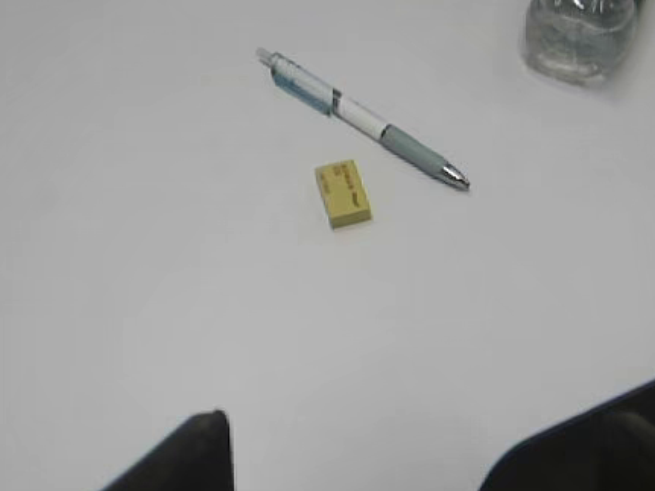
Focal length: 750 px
Using the camera on my hand, how far up or down is the bottle from where I point? (in inches) Answer: up 2 in
Could you tell me the side and height adjustment to line the gripper up with the pen at (319, 95)? (in inches) Answer: left 2 in / up 0 in
Euclidean distance, fingertips → the small yellow eraser at (339, 180)? (in inches) Answer: around 11 in
Give the depth of the pen at (319, 95) relative to the camera. (in inches) Answer: around 16 in
Left or right: which way must the jaws travel to line up with the bottle? Answer: right
How far away from the viewer does the bottle sit? (in inches) Answer: around 16 in
